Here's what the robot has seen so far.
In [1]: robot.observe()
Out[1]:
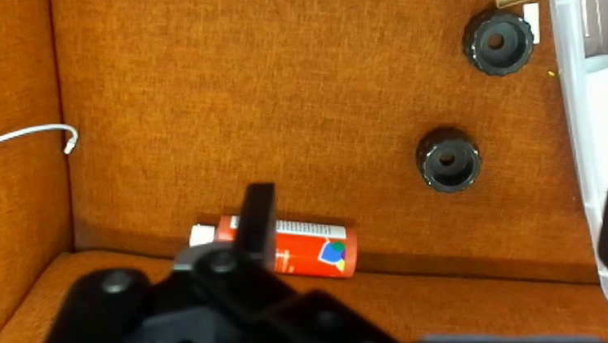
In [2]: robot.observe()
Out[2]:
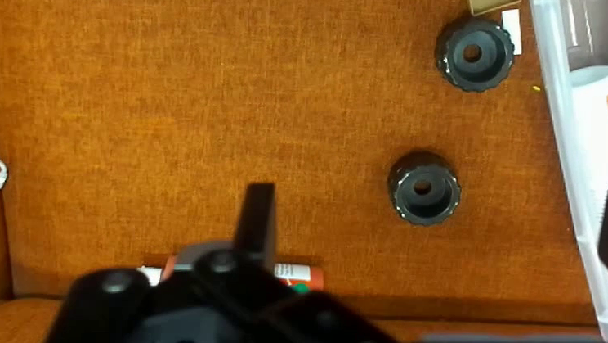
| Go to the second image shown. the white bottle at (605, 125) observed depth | 0.445 m |
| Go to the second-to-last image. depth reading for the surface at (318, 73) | 0.584 m |
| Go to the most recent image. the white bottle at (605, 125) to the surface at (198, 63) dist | 0.333 m |
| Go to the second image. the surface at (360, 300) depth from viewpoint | 0.592 m |
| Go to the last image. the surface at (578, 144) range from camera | 0.413 m |
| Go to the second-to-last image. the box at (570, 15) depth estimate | 0.419 m |
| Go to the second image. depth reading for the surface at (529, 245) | 0.559 m |
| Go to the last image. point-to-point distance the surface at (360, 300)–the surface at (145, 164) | 0.242 m |
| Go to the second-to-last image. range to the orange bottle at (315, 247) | 0.648 m |
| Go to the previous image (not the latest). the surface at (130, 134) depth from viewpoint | 0.622 m |
